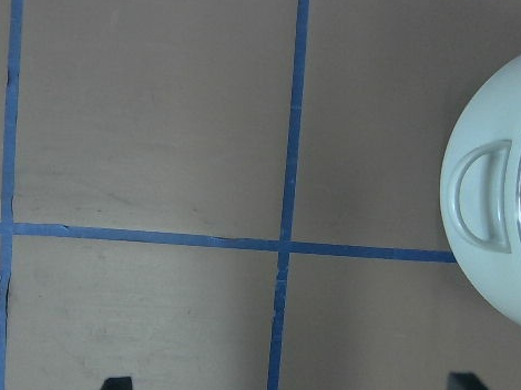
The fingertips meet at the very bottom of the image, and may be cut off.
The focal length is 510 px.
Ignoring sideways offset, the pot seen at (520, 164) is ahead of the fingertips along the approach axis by 16.1cm.
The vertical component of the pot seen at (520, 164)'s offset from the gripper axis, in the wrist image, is 6.4cm up.
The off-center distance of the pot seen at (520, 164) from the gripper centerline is 15.6cm to the right.
